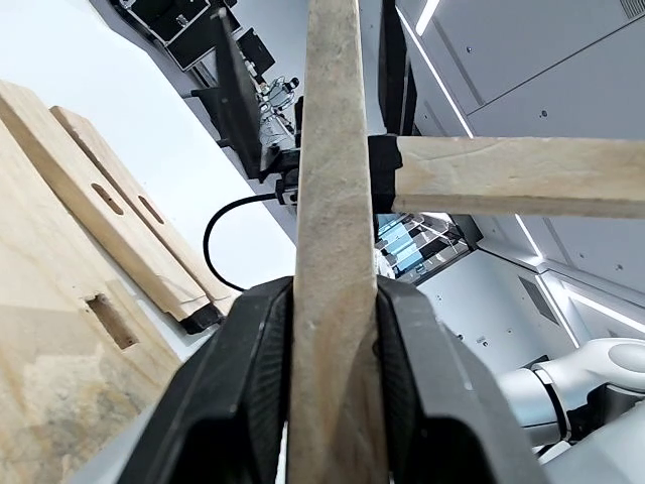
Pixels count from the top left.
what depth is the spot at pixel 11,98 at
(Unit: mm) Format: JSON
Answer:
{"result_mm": 222}
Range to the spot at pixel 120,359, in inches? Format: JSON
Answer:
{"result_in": 6.8}
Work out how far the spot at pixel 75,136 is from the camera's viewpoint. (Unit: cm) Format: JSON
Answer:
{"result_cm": 26.6}
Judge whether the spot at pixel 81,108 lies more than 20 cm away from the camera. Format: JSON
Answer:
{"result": true}
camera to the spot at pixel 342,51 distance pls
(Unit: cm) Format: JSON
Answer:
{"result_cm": 12.2}
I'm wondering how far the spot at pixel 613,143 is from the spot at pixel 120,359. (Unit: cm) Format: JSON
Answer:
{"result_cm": 26.5}
